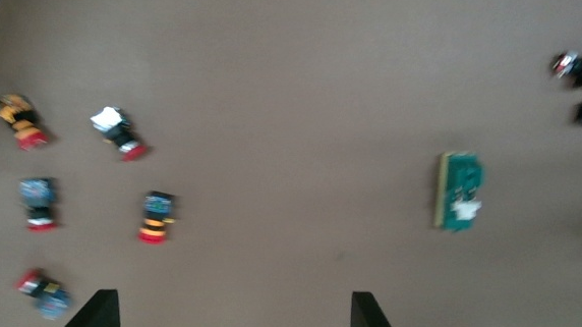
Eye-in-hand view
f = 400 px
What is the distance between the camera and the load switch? 23.7 in
